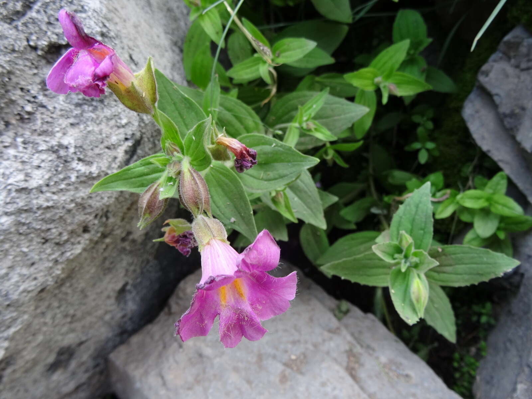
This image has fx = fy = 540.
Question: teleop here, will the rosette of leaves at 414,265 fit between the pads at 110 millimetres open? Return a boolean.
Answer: true

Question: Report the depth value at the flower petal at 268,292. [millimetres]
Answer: 180 millimetres

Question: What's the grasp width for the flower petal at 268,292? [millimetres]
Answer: 15 millimetres

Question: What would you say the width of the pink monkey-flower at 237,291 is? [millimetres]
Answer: 38 millimetres

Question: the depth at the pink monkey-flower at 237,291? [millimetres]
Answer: 182 millimetres

